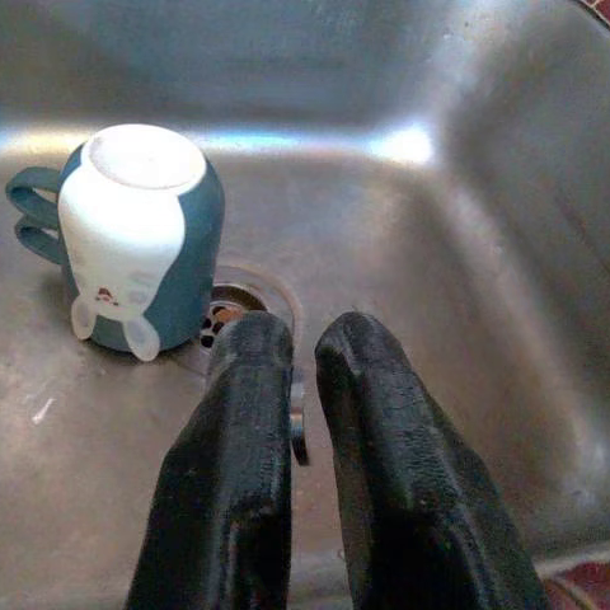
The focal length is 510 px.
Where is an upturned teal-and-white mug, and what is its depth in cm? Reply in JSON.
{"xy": [141, 237], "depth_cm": 21.7}
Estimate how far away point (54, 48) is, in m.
0.290
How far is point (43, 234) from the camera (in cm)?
26.4
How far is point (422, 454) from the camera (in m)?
0.062
